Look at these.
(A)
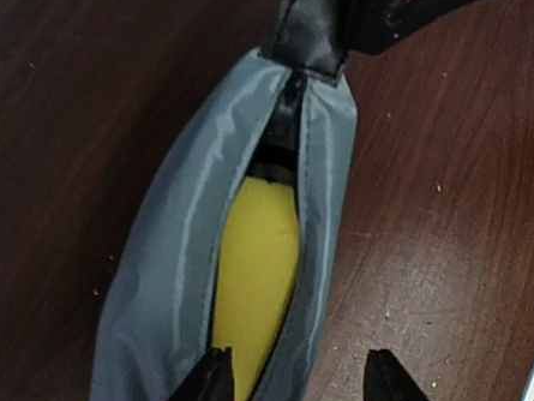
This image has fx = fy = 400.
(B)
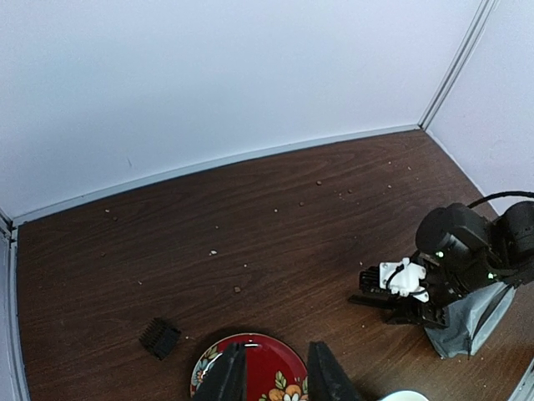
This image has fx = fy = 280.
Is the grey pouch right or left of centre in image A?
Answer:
left
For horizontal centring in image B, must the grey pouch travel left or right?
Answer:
left
